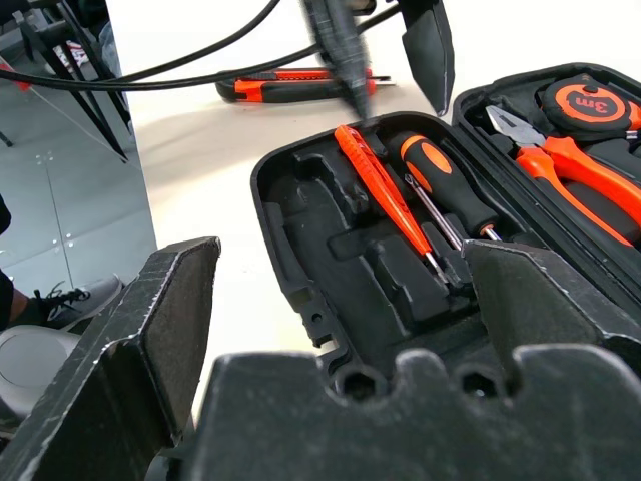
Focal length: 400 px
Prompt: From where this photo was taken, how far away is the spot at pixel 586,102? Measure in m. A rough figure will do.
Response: Looks like 0.27 m.

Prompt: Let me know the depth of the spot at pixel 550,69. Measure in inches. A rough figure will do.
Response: Maybe 11 in.

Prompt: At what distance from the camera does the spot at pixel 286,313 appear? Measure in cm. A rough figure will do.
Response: Roughly 22 cm from the viewpoint.

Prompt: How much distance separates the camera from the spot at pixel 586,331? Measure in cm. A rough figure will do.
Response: About 6 cm from the camera.

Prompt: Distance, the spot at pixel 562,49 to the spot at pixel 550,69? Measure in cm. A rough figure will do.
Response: About 9 cm.

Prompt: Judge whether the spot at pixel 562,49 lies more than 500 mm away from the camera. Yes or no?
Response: No

